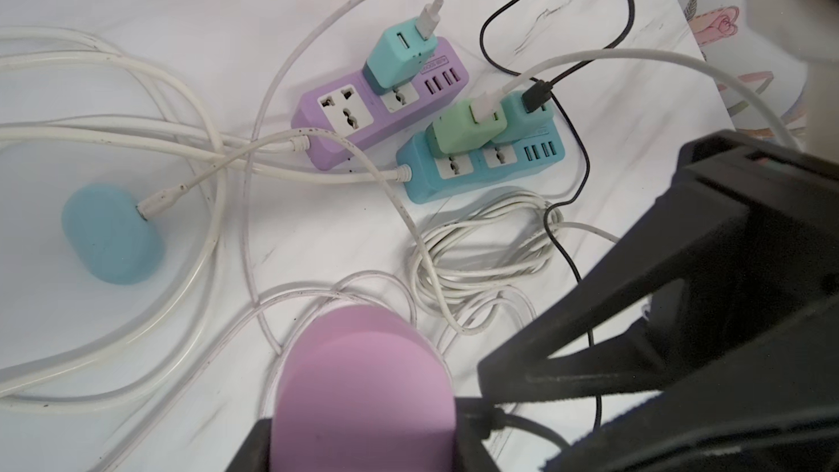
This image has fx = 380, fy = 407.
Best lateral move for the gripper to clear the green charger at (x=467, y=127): left.
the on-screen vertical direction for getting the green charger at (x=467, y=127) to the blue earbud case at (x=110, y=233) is down
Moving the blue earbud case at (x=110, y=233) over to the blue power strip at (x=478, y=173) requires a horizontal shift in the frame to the right.
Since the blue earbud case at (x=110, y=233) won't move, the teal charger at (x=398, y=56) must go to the left in the image to meet it.
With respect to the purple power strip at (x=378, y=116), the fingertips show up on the left side of the frame.
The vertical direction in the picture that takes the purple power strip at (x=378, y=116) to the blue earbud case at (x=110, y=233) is down.
